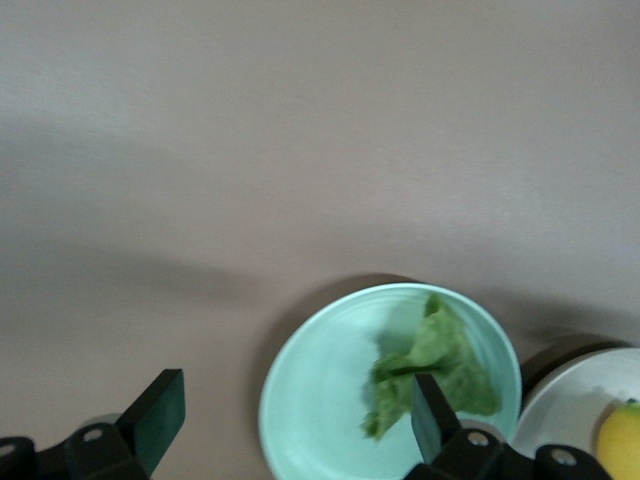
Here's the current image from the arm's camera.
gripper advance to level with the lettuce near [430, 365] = 11.8 cm
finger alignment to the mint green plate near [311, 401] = Right: 0.1 cm, down: 6.6 cm
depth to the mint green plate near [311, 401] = 29.0 cm
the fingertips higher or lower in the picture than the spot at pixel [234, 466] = Higher
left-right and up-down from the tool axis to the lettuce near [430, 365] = Right: 8.9 cm, down: 3.8 cm
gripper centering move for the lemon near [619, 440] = Right: 23.8 cm, down: 10.0 cm
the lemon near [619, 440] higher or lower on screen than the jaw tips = Lower
